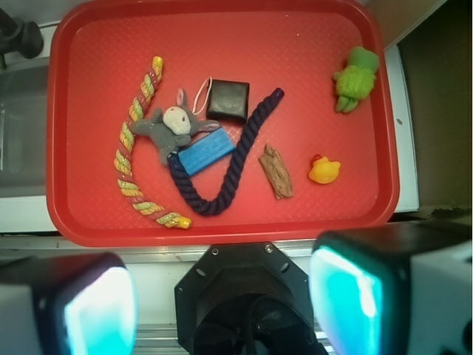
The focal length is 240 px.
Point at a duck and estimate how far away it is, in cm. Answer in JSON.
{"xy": [326, 170], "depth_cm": 27.5}
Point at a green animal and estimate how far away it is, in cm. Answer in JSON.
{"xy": [355, 81], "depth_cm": 26.8}
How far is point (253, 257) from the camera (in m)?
0.27
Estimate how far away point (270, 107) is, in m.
0.29
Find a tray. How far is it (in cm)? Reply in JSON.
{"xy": [288, 44], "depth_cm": 30.3}
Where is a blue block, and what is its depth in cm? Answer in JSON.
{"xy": [209, 149], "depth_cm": 27.9}
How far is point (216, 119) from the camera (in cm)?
29.0
